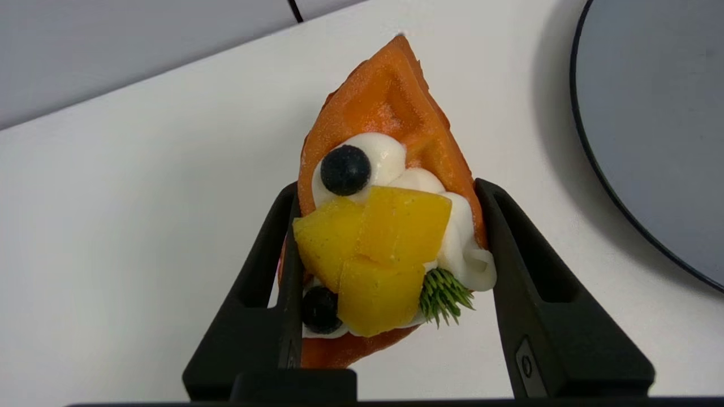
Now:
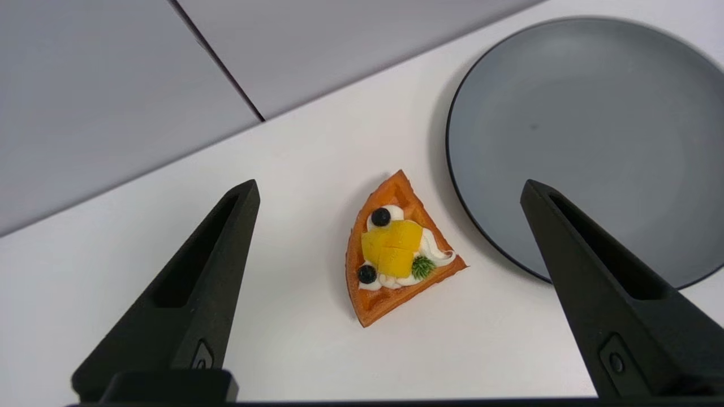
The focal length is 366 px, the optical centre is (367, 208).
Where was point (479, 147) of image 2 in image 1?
[613, 90]
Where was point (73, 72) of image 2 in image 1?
out of view
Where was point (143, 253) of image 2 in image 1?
[139, 189]
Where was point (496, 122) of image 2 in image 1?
[642, 58]
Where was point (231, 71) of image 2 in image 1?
out of view
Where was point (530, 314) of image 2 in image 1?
[664, 336]
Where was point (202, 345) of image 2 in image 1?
on the gripper
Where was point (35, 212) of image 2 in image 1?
[12, 123]
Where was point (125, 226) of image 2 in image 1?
[120, 152]
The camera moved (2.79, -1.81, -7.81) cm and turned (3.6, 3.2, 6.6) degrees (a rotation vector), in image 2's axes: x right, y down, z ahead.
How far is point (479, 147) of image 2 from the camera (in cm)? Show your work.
In image 1: (613, 90)
Lens distortion: small
Without the rotation = (613, 90) rotated by (-3.6, -3.2, -6.6) degrees = (567, 94)
Shift in x = 567 - 479 = 88 px
Pixels from centre = 567 - 367 = 200 px
Depth = (focal length * move right - pixels from centre * move ahead) / shift = (366 * 2.79 - 200 * (-7.81)) / 88 = (1021.14 - (-1562)) / 88 = 2583.14 / 88 = 29.4 cm
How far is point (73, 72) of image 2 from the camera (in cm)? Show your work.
In image 1: out of view, so can't triangulate
Depth ~ 21.3 cm
